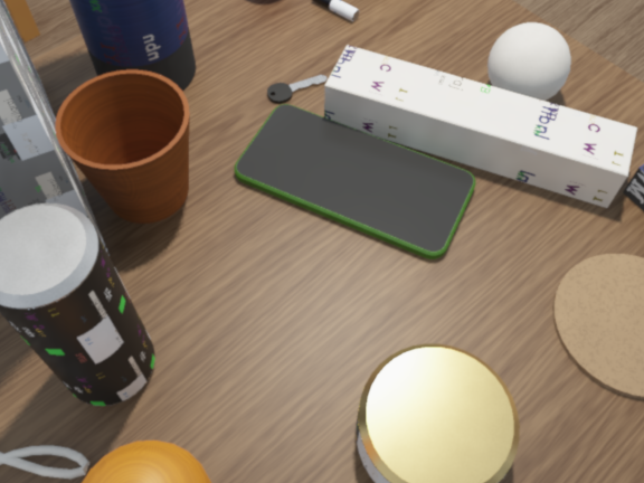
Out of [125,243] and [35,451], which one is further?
[125,243]

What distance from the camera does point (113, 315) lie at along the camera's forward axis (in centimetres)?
32.7

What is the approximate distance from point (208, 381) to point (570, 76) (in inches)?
14.41

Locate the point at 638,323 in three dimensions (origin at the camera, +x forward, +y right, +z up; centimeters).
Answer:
(41.9, 19.6, -5.1)

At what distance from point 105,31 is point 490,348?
12.82 inches

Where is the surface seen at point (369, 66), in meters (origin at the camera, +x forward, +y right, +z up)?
(0.487, 0.034, 0.126)

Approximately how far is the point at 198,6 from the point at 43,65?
0.448ft

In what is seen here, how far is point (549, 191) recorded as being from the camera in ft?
1.564

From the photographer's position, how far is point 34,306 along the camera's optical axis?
0.282 metres

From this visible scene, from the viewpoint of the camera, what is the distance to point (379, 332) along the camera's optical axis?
41.9 centimetres

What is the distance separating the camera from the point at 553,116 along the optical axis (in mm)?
463

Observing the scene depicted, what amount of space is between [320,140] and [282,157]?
31mm

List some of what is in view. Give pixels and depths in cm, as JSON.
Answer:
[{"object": "battery", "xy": [334, 5], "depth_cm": 56.5}, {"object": "ball", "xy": [530, 60], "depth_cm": 47.3}, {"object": "phone", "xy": [358, 180], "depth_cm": 47.0}, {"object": "can", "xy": [66, 301], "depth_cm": 28.9}]

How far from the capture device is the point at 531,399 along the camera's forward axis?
397 mm

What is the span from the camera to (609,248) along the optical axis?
452 millimetres

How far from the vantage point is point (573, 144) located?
0.450 meters

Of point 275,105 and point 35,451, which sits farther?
point 275,105
